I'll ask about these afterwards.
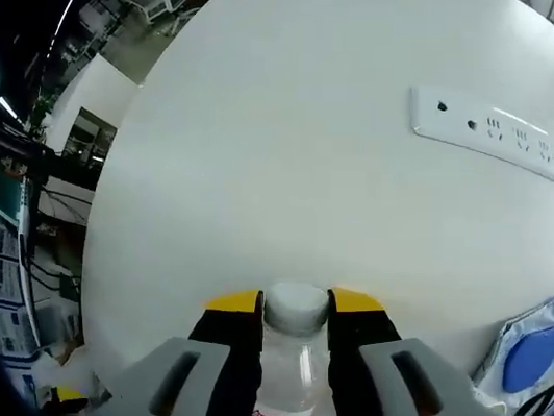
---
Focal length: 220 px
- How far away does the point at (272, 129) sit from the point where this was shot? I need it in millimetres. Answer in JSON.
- {"result_mm": 192}
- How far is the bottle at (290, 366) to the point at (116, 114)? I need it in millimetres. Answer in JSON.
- {"result_mm": 1821}
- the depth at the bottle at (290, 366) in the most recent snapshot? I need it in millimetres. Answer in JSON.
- {"result_mm": 146}
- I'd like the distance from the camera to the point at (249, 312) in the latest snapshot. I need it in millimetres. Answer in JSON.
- {"result_mm": 86}
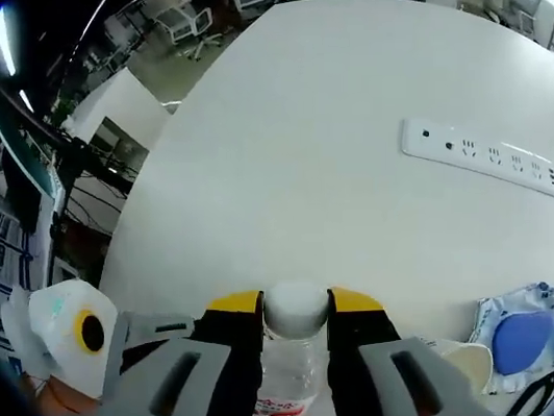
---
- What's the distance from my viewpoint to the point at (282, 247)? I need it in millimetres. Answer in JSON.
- {"result_mm": 228}
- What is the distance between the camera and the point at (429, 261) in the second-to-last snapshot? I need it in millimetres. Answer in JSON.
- {"result_mm": 129}
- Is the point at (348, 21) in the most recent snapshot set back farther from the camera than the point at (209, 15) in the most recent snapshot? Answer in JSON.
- {"result": false}
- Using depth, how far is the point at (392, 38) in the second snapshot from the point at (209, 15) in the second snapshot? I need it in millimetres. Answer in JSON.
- {"result_mm": 2724}
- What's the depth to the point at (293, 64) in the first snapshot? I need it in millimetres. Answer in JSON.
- {"result_mm": 202}
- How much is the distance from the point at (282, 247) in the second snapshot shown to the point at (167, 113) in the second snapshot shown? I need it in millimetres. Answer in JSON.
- {"result_mm": 1890}
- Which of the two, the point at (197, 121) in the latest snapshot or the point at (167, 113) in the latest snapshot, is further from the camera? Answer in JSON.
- {"result": "point at (167, 113) in the latest snapshot"}
